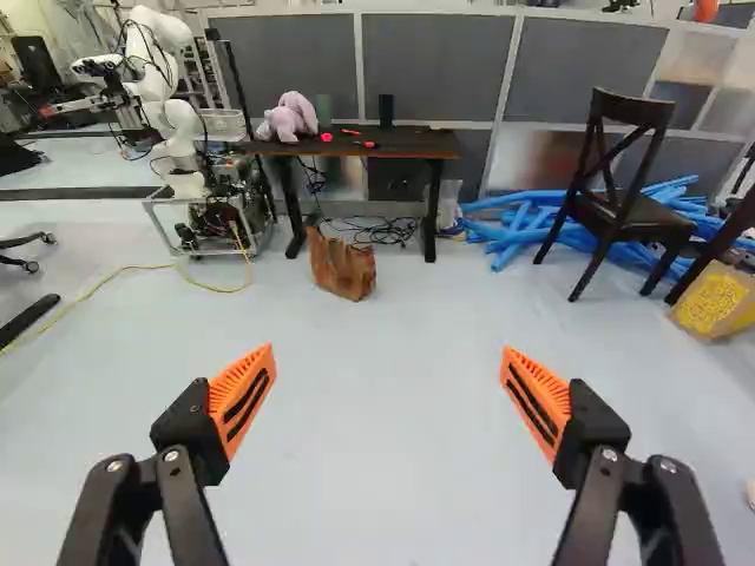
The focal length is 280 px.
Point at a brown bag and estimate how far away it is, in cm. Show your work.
Position in the image: (342, 265)
Edge pixels: (309, 253), (375, 279)
Apparent size = √((375 - 309)² + (279 - 253)²) = 71 px
True size ≈ 36.9 cm
Depth = focal length · true size / apparent size = 280 · 36.9 / 71 = 145.5 cm
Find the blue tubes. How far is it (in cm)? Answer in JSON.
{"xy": [514, 225], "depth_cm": 177.8}
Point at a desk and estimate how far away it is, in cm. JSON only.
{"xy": [414, 146], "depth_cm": 137.7}
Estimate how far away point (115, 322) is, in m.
1.357
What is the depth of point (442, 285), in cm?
156.4
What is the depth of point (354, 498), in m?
0.825
